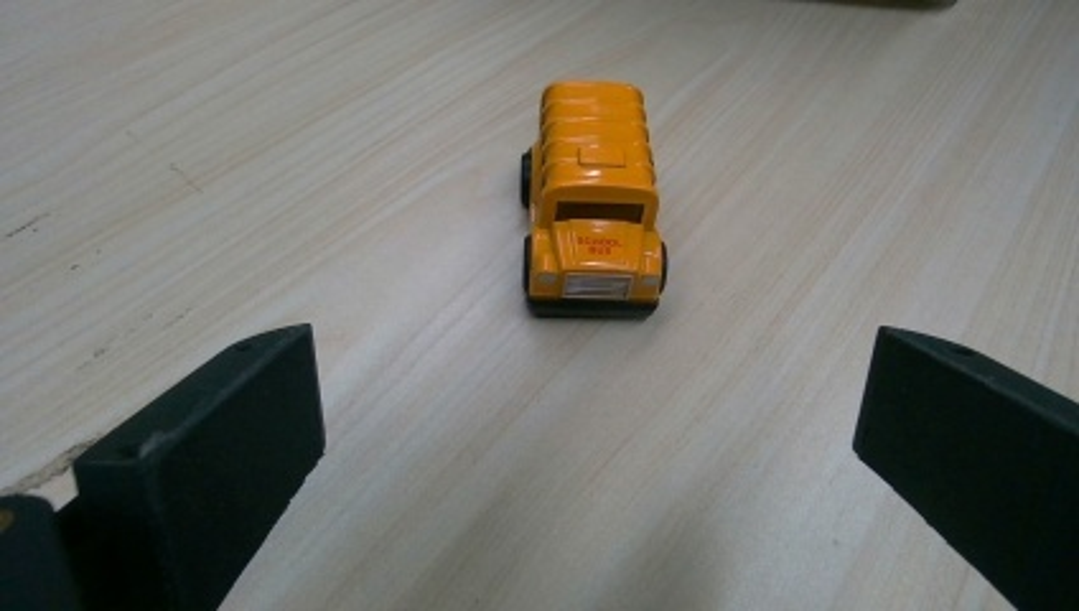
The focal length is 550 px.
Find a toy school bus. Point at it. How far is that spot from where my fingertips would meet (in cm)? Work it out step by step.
Where the fingertips would meet: pixel (586, 342), depth ≈ 11.4 cm
Toy school bus: pixel (594, 243), depth ≈ 14.4 cm
Forward = object depth - fingertip depth = 14.4 - 11.4 = 3.0 cm
Right of the fingertips ≈ 0.5 cm
Down from the fingertips ≈ -2.4 cm
Distance = √(forward² + right² + down²) = √(3.0² + 0.5² + (-2.4)²) = 3.9 cm
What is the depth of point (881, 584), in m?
0.126
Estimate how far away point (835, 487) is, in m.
0.137
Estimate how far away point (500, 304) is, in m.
0.161
